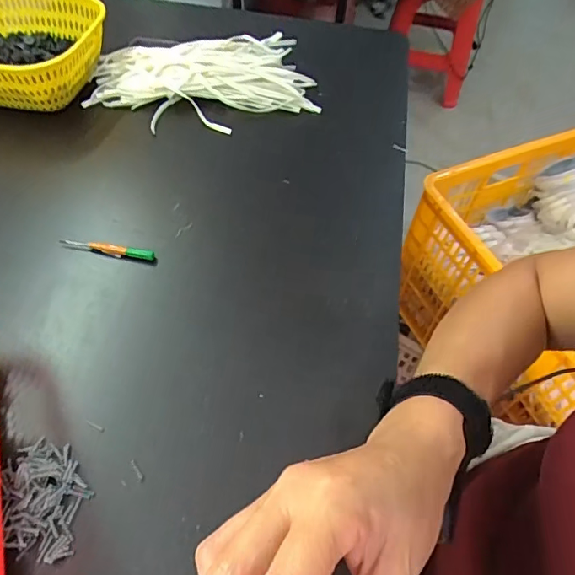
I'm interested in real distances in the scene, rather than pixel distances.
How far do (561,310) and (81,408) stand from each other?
0.379m

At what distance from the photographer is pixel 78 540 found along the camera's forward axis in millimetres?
330

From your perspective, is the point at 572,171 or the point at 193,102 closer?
the point at 193,102

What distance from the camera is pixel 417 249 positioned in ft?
2.814

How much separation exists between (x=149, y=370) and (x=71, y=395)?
6.6cm

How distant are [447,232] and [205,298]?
1.580 feet

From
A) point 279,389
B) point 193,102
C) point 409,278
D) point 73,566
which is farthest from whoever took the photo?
point 409,278

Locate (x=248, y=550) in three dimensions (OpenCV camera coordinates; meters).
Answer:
(-0.016, 0.104, 0.186)

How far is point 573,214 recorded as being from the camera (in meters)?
0.851

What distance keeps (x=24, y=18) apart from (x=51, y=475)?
0.679m

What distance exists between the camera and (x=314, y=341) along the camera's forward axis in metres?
0.452

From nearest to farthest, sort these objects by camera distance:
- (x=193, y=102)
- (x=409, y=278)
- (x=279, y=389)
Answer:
(x=279, y=389) < (x=193, y=102) < (x=409, y=278)

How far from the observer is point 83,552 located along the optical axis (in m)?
0.326

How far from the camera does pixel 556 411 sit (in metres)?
0.664

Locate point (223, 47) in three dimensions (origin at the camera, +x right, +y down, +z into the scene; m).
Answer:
(-0.094, -0.355, 0.696)

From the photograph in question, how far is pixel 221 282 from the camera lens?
0.487m

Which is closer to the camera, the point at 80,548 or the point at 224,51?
the point at 80,548

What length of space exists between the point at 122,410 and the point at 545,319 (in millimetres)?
339

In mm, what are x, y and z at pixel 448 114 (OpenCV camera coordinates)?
(758, -818, 2217)

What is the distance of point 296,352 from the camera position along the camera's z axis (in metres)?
0.447

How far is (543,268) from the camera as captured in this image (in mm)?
365

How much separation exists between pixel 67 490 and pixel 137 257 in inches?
8.84

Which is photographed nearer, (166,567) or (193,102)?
(166,567)
